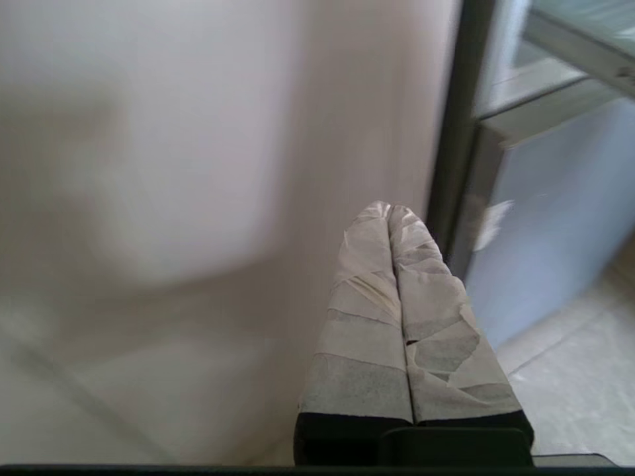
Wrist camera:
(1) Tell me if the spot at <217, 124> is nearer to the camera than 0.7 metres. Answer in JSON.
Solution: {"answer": true}
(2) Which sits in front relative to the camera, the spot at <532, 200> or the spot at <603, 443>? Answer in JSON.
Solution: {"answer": "spot at <532, 200>"}
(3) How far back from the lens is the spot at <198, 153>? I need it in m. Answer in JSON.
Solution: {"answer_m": 0.407}
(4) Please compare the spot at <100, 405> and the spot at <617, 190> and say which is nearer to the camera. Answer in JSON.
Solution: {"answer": "spot at <100, 405>"}
